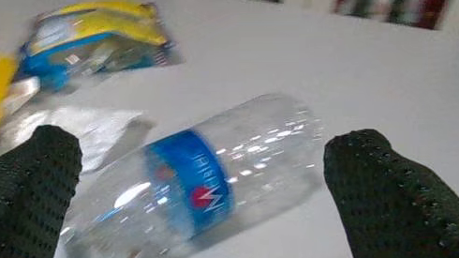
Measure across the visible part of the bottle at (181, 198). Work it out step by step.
Real size: about 4.8 cm
Opposite edges: (157, 142), (197, 235)
Size in pixels = sqrt((197 - 157)^2 + (235 - 142)^2) = 101 px
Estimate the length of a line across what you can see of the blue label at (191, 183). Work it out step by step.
Real size: about 4.7 cm
Opposite edges: (168, 137), (213, 224)
Size in pixels = sqrt((213 - 168)^2 + (224 - 137)^2) = 98 px
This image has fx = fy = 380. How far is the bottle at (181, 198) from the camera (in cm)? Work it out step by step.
Depth = focal length * real size / size in pixels = 380 * 4.8 / 101 = 18.1 cm
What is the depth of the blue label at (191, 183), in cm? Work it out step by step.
Depth = focal length * real size / size in pixels = 380 * 4.7 / 98 = 18.2 cm
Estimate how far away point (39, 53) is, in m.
0.332
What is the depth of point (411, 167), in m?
0.076
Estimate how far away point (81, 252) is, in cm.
16.2
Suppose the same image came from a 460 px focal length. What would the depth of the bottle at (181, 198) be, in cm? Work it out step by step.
Depth = focal length * real size / size in pixels = 460 * 4.8 / 101 = 21.9 cm
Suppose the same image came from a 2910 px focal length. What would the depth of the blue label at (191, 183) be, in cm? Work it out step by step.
Depth = focal length * real size / size in pixels = 2910 * 4.7 / 98 = 139.6 cm
